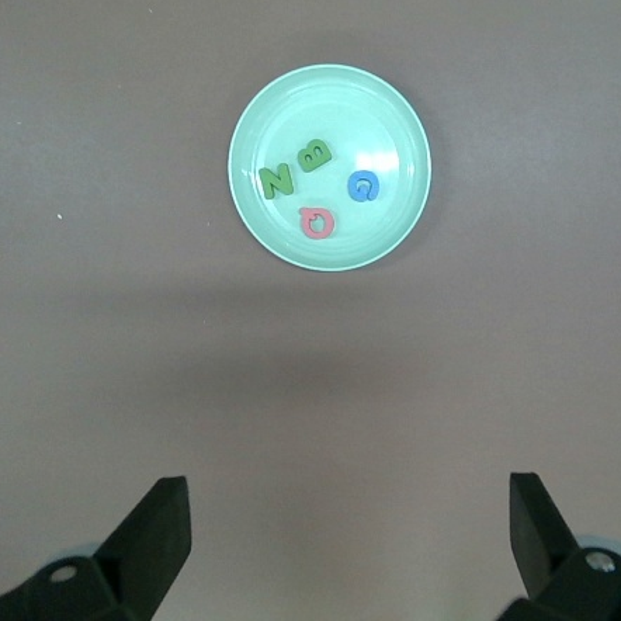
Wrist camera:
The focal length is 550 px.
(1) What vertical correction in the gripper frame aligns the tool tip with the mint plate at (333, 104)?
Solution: Move the gripper 195 mm up.
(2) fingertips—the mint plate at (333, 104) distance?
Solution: 447 mm in a straight line.
